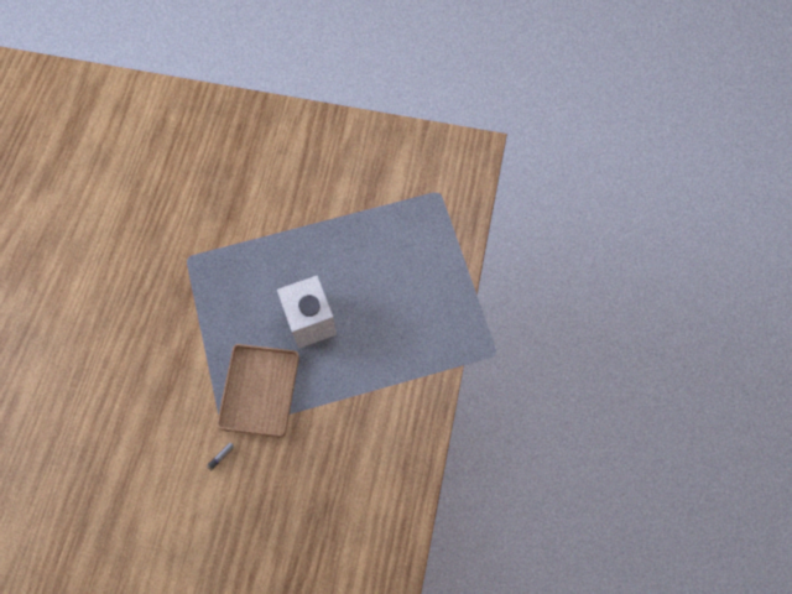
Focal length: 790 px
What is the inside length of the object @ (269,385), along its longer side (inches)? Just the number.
5
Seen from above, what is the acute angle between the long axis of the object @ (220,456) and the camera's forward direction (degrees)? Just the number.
44
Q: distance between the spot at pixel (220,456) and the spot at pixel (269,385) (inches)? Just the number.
5
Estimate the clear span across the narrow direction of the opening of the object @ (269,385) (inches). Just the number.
4
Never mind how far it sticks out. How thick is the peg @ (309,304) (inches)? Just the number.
1
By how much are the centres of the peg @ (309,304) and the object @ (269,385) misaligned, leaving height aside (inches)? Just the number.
5
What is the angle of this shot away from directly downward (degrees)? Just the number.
22
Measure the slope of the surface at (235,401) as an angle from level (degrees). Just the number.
0
